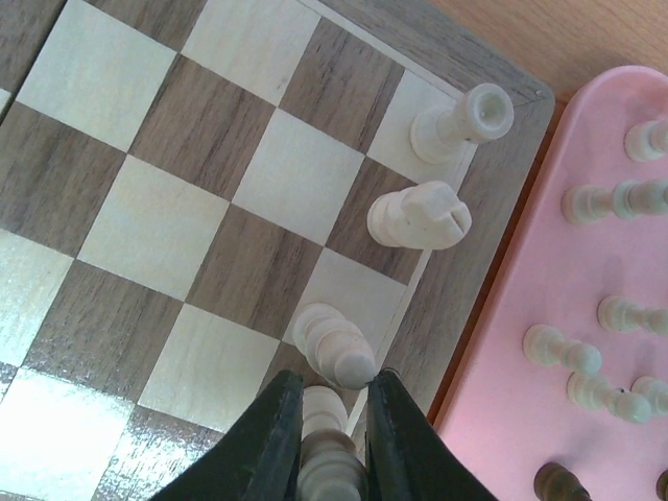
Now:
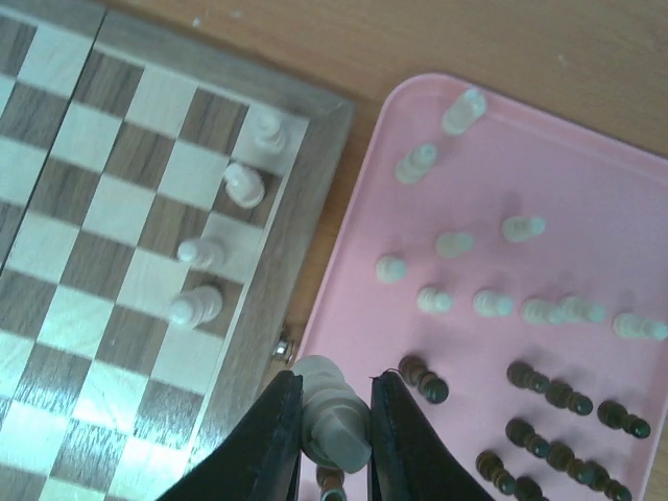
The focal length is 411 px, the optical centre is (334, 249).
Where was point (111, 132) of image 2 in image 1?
[153, 72]
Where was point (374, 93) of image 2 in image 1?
[547, 80]
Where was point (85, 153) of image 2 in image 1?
[94, 108]
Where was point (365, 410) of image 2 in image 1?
on the gripper
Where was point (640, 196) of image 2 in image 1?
out of view
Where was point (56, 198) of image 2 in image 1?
[27, 193]
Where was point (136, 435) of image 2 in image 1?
out of view
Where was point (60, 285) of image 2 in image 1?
[23, 368]
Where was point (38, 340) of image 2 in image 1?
out of view
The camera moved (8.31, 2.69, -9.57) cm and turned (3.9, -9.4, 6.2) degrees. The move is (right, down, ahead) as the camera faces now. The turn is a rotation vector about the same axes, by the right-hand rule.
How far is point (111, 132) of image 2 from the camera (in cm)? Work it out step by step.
Match in image 1: (153, 72)
Lens distortion: small
Corrected for the turn = (153, 72) rotated by (-3.9, 9.4, -6.2) degrees = (217, 129)
Parallax in x = 217 − 111 = 106 px
Pixels from centre = 217 − 334 = -117 px
Depth = (focal length × move right − pixels from centre × move ahead) / parallax = (411 × 8.31 − (-117) × (-9.57)) / 106 = (3415.41 − 1119.69) / 106 = 2295.72 / 106 = 21.7 cm
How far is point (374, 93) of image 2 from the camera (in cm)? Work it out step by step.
Match in image 1: (547, 80)
Lens distortion: small
Corrected for the turn = (547, 80) rotated by (-3.9, 9.4, -6.2) degrees = (613, 69)
Parallax in x = 613 − 374 = 239 px
Pixels from centre = 613 − 334 = 279 px
Depth = (focal length × move right − pixels from centre × move ahead) / parallax = (411 × 8.31 − 279 × (-9.57)) / 239 = (3415.41 − (-2670.03)) / 239 = 6085.44 / 239 = 25.5 cm
